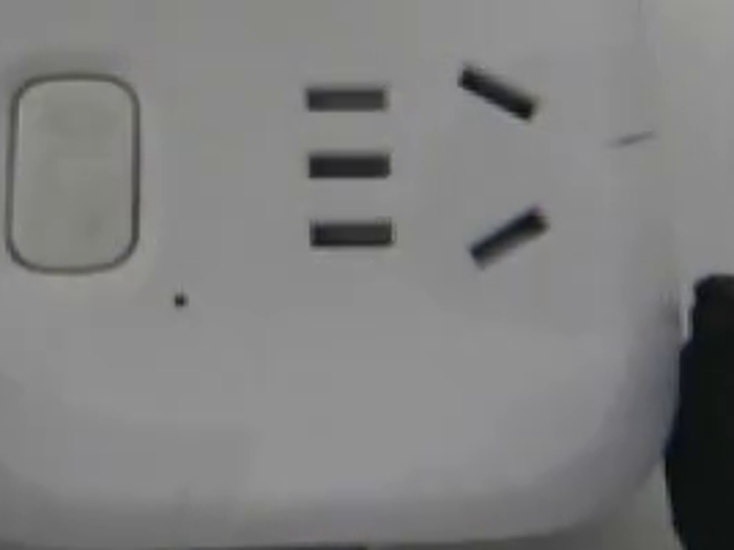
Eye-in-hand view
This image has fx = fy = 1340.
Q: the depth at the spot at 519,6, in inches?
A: 5.1 inches
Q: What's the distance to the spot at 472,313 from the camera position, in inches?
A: 4.9 inches
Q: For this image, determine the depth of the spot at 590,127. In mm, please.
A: 128 millimeters
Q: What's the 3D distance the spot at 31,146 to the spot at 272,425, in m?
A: 0.033 meters
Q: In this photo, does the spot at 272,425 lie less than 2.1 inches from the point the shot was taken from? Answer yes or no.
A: no
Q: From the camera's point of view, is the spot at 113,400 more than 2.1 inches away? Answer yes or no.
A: yes
